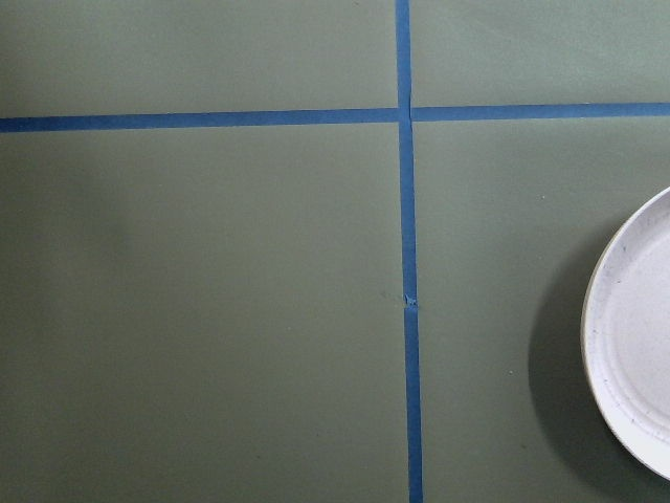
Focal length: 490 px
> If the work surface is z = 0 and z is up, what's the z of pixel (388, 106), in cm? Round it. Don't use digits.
zero centimetres
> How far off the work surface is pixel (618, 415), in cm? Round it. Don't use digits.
two centimetres
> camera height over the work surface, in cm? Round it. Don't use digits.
thirty-five centimetres
